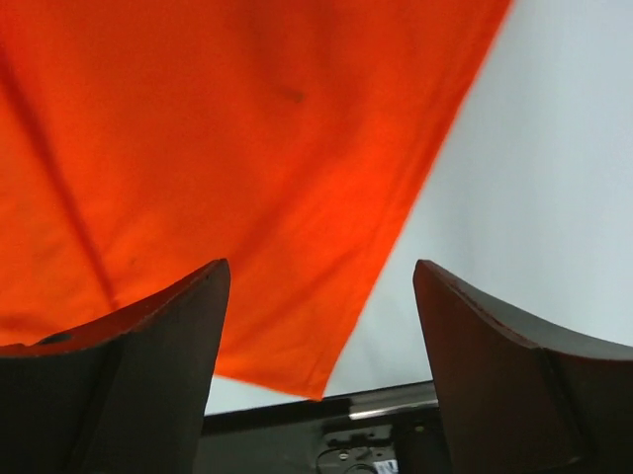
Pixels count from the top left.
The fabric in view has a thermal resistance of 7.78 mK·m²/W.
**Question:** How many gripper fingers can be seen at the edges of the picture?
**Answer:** There are two gripper fingers.

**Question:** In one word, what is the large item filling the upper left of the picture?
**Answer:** Cloth

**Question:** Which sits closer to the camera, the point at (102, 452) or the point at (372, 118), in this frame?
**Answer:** point at (102, 452)

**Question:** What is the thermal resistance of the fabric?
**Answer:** 7.78 mK·m²/W

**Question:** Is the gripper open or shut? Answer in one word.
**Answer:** Open

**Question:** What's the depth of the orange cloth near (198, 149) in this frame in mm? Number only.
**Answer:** 258

